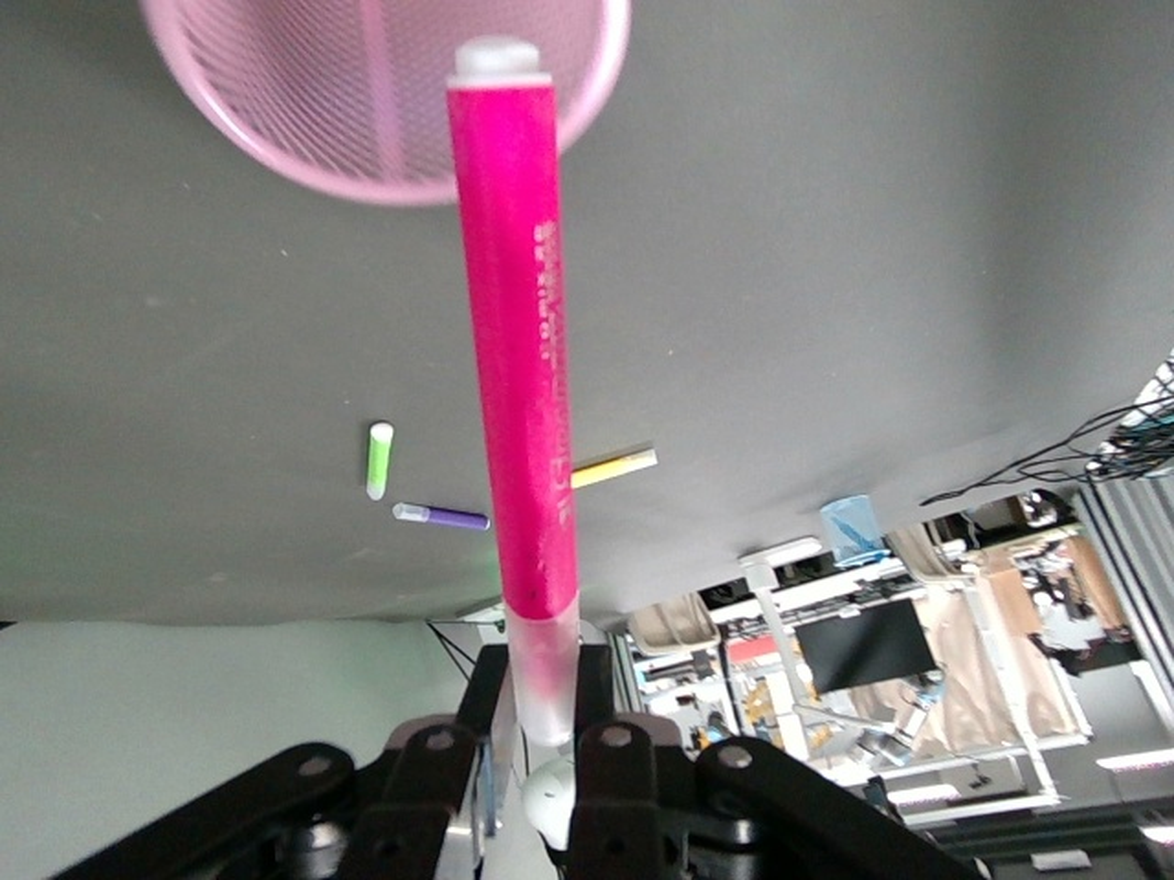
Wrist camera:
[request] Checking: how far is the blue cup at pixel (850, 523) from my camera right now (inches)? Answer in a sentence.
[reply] The camera is separated from the blue cup at pixel (850, 523) by 46in.
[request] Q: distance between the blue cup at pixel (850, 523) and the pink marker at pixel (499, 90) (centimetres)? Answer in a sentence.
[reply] The distance separating the blue cup at pixel (850, 523) and the pink marker at pixel (499, 90) is roughly 118cm.
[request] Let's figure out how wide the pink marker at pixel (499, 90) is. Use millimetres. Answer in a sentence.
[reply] The estimated width of the pink marker at pixel (499, 90) is 13mm.
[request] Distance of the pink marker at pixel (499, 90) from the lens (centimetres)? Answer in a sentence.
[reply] In this image, the depth of the pink marker at pixel (499, 90) is roughly 8cm.
